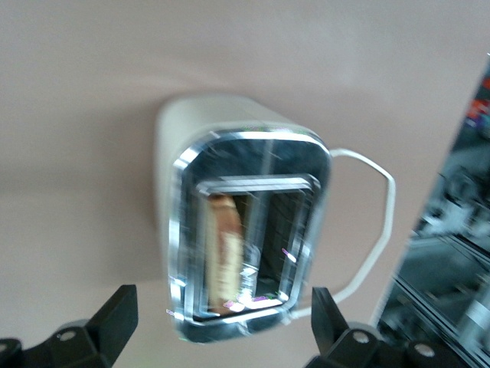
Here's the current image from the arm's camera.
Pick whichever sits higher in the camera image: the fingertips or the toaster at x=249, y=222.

The toaster at x=249, y=222

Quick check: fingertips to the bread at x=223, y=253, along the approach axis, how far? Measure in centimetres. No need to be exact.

Around 9 cm

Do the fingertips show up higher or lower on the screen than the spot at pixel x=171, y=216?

Lower

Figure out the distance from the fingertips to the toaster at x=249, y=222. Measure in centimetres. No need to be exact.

Around 12 cm

